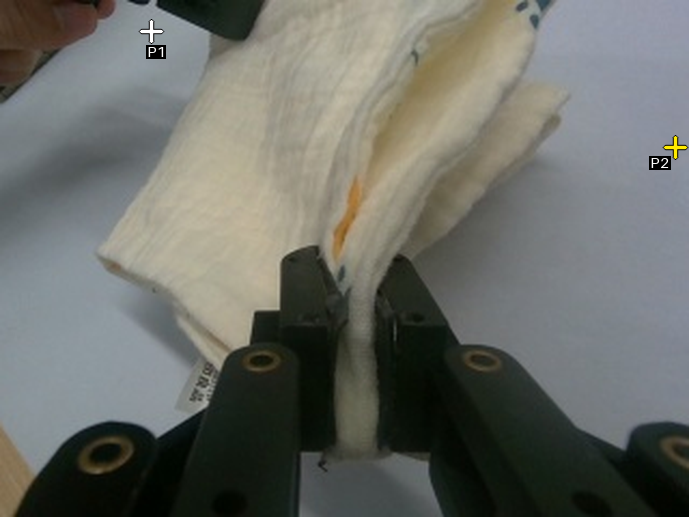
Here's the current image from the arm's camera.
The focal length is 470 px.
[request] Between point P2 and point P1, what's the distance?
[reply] Around 0.313 metres, point to point.
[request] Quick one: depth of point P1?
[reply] About 0.317 metres.
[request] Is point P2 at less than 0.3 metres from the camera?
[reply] yes
